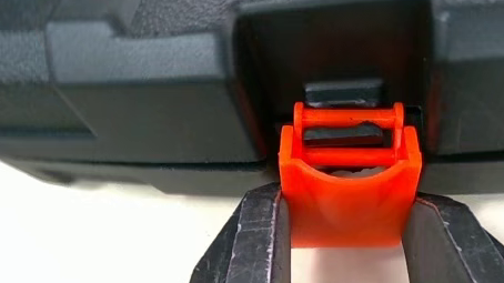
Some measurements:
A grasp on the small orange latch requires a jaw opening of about 2.7 centimeters.
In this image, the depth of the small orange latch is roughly 8.4 centimeters.
